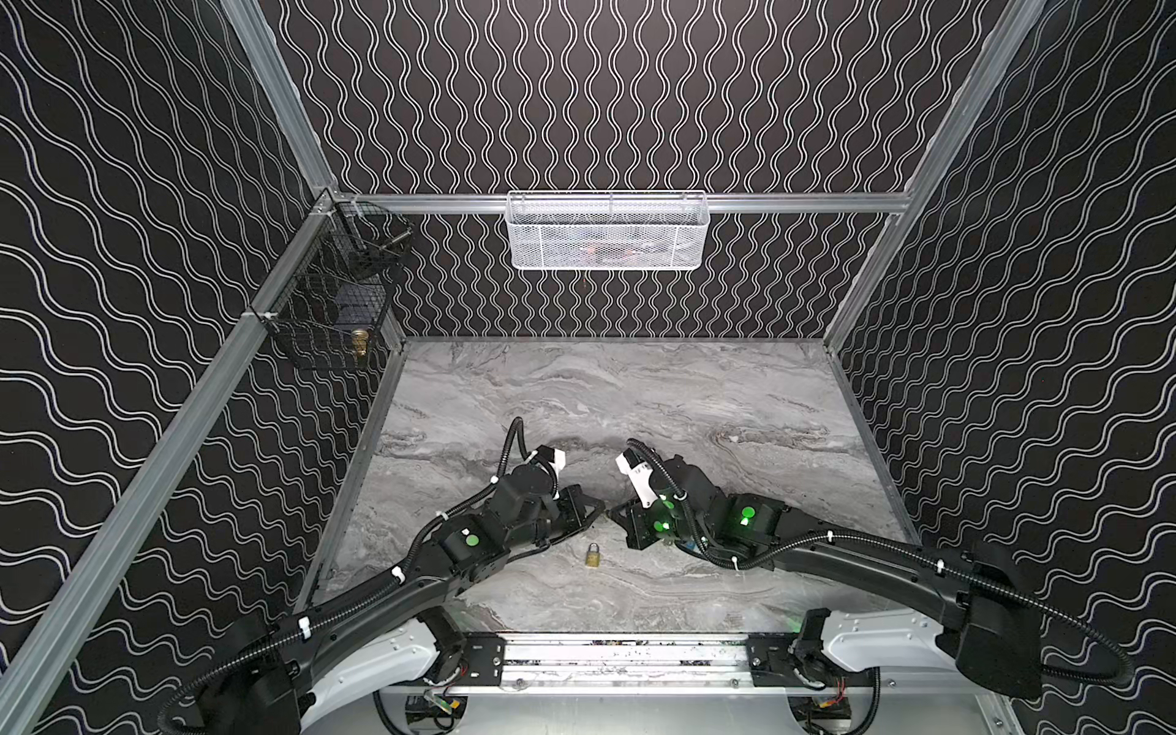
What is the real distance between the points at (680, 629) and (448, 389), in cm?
73.9
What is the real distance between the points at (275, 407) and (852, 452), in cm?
115.1
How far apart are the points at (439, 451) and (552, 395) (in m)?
0.288
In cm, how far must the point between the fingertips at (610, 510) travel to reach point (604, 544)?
15.2
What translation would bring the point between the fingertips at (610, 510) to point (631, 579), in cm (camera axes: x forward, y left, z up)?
8.0, -4.1, -14.9
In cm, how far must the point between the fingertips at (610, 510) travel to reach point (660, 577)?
19.4
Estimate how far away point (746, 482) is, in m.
0.963
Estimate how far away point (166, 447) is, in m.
0.567
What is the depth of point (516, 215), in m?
0.941
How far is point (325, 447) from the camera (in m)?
0.935
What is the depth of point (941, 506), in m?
0.866
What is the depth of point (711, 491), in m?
0.582
